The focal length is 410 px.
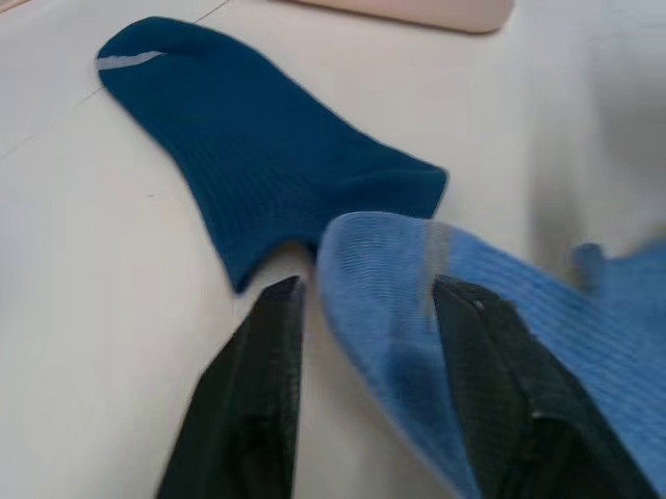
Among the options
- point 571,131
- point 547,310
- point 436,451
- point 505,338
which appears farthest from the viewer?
point 571,131

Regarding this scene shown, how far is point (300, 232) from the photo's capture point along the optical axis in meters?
0.141

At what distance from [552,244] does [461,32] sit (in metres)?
0.193

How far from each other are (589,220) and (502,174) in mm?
39

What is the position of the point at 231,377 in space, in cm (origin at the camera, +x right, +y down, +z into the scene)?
(-1.6, 2.1, 6.5)

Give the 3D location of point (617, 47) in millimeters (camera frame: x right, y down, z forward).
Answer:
(191, -134, 274)

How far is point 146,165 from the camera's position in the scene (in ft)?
0.567

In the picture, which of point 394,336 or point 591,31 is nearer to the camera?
point 394,336

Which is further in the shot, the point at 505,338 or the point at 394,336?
the point at 394,336

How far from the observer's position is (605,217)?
0.537ft

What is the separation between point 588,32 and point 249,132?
0.853ft

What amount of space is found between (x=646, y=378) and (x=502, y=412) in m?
0.076

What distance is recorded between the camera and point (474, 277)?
12.7 centimetres

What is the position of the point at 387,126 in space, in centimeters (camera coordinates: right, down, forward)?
(2.7, -5.8, 19.9)

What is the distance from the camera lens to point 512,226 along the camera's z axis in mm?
158

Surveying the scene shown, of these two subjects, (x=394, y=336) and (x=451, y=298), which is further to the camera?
(x=394, y=336)

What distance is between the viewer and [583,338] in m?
0.115

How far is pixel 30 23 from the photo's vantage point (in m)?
0.261

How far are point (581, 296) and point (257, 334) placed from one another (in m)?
0.100

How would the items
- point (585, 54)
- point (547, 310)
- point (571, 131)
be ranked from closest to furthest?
point (547, 310) < point (571, 131) < point (585, 54)

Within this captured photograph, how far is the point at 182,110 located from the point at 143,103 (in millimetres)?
22

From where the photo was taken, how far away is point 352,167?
0.560 feet

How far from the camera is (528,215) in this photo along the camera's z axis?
0.162 m
